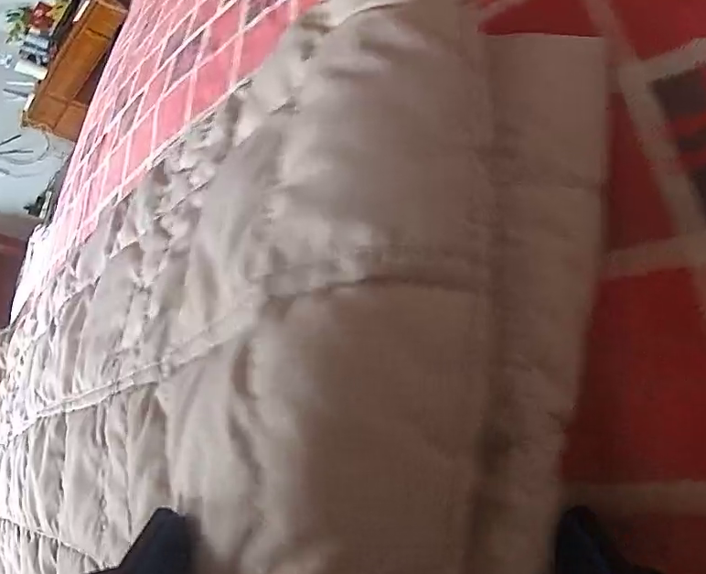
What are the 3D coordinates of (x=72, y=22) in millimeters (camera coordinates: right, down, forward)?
(-1366, -1350, 2310)

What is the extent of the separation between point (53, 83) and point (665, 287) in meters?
3.123

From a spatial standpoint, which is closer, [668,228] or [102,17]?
[668,228]

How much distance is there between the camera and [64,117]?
2.762 m

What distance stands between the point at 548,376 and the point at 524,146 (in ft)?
0.171

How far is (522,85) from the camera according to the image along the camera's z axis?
0.416 feet

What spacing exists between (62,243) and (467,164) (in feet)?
1.744

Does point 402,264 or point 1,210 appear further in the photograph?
point 1,210

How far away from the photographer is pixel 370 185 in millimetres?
103

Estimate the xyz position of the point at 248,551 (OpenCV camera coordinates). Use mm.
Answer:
(-19, 46, 91)

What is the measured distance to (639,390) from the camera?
10.7cm

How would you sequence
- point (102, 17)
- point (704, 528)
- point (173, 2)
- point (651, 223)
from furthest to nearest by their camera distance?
point (102, 17), point (173, 2), point (651, 223), point (704, 528)

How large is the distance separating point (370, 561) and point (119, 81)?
61.7 centimetres

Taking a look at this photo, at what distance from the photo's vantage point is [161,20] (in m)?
0.529

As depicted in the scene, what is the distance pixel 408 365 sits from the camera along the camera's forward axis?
0.092 meters

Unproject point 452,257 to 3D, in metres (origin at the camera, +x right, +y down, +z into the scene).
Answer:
(0.017, -0.005, 0.097)

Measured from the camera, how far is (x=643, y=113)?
126 millimetres

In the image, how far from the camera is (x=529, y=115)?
124 millimetres

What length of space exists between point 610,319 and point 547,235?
2.5 cm

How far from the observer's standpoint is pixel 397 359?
9.2cm

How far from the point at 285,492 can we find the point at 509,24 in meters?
0.159

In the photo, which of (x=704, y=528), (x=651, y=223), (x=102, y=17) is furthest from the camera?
(x=102, y=17)

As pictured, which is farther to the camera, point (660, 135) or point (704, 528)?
point (660, 135)
